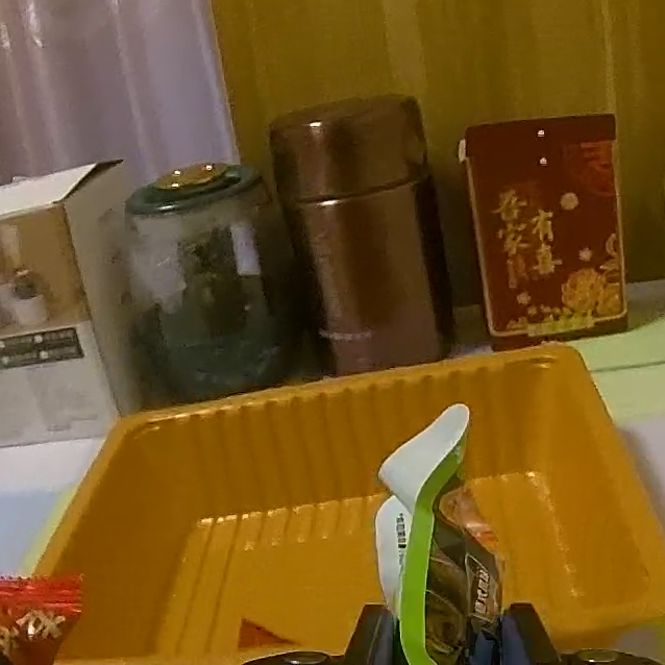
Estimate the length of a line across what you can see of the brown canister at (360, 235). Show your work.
Physical size ≈ 10.3 cm
Endpoints: (296, 247), (438, 221)
Size in the image = sqrt((438 - 296)^2 + (247 - 221)^2) = 144 px
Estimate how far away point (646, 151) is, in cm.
60.2
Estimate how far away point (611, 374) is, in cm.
53.1
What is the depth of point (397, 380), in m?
0.43
